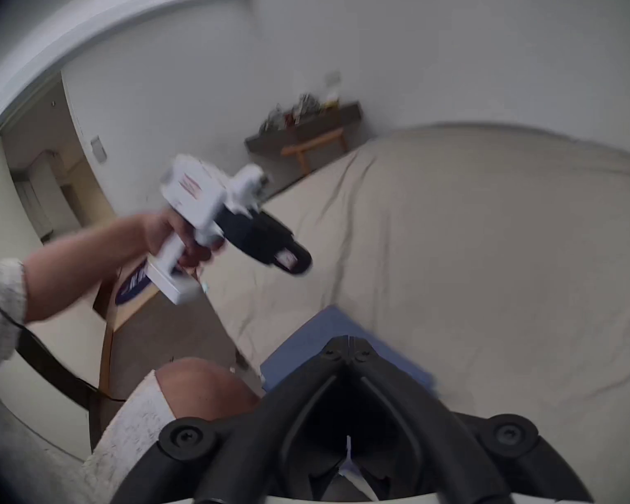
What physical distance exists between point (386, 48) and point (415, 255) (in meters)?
1.442

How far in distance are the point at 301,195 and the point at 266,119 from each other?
154.1 cm

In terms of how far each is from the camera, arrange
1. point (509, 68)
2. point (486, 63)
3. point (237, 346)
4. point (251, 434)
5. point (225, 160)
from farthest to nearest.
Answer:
point (225, 160) > point (486, 63) > point (509, 68) > point (237, 346) > point (251, 434)

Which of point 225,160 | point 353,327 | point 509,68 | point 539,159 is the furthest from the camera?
point 225,160

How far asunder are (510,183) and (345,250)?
534 millimetres

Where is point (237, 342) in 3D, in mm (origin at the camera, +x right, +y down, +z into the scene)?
(-165, 190, 458)

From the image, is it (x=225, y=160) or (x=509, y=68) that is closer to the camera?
(x=509, y=68)

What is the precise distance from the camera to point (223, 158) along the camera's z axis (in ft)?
6.403

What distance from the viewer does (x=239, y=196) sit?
0.257 metres

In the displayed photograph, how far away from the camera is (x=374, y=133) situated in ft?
5.275

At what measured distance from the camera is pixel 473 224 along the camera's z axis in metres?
0.449

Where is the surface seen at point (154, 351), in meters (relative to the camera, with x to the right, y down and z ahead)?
(-1.344, 0.815, 1.551)

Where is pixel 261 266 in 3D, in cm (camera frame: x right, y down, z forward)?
(-14.9, 4.2, 64.4)

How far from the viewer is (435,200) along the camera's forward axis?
0.578 m

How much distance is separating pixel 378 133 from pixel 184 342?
2.135 m

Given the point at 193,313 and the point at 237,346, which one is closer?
the point at 237,346

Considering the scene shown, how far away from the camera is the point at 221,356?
4.242ft

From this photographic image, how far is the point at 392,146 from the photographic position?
3.599 ft

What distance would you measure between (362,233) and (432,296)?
0.269 meters

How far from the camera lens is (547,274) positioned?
0.896 ft

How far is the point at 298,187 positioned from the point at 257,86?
1597 mm

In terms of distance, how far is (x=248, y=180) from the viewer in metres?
0.261

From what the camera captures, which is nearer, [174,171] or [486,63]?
[174,171]
